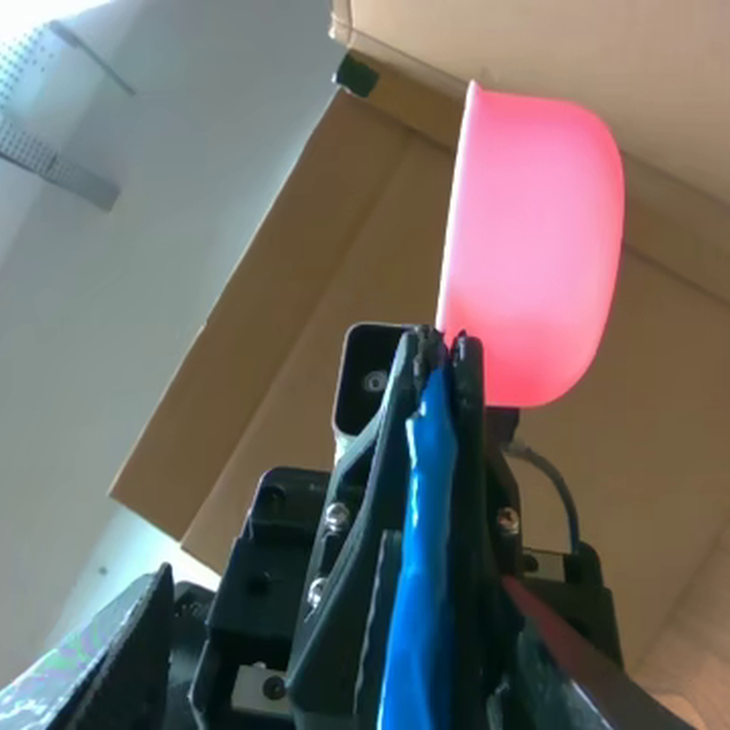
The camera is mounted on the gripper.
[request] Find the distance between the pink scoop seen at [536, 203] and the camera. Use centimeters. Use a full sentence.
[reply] Along the camera's viewing axis, the pink scoop seen at [536, 203] is 12.8cm out.
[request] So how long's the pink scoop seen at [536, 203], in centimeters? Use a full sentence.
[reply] The maximum extent of the pink scoop seen at [536, 203] is roughly 6.4cm.
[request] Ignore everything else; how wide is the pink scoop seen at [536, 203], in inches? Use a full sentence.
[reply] For the pink scoop seen at [536, 203], the width is 1.3in.
